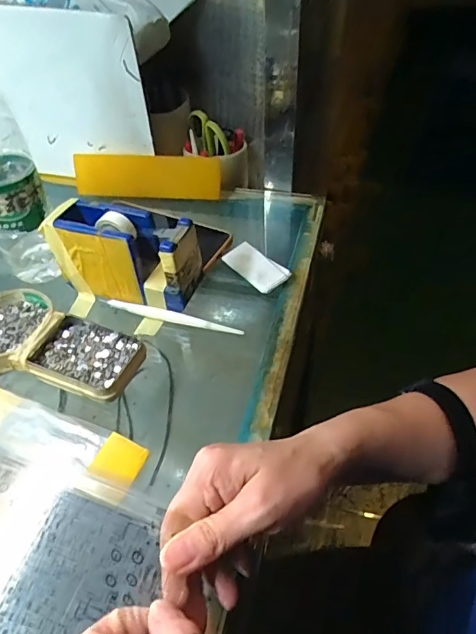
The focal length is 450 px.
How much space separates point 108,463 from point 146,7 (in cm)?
49.1

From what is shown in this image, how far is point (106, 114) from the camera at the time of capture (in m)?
0.548

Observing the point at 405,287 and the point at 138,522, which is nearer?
the point at 138,522

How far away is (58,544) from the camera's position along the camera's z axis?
27.7 centimetres

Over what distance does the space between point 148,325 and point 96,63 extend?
0.306m

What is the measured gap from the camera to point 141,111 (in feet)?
1.731

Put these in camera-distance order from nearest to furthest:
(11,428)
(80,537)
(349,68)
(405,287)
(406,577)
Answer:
(80,537) < (11,428) < (406,577) < (349,68) < (405,287)

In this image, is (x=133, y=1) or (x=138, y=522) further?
(x=133, y=1)

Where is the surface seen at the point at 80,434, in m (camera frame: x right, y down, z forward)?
(-0.117, 0.087, 0.334)

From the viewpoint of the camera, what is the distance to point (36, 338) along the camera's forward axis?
15.36 inches

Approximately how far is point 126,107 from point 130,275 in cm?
24.3

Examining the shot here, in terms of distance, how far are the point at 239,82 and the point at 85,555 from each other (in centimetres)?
54.8

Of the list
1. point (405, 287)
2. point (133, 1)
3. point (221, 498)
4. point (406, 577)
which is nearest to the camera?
point (221, 498)

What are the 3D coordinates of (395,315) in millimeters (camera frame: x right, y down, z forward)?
(668, -7, 1912)

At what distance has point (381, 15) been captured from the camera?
584 mm

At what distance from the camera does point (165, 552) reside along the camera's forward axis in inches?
9.21

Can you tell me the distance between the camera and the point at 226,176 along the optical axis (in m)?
0.569

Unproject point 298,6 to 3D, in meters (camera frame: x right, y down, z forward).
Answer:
(0.059, -0.303, 0.440)

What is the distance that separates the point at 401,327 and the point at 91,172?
5.155 feet

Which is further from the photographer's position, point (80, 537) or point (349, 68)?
point (349, 68)

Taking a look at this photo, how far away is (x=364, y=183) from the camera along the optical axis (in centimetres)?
128.0

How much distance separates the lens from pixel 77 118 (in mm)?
563

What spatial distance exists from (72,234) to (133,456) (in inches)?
7.86
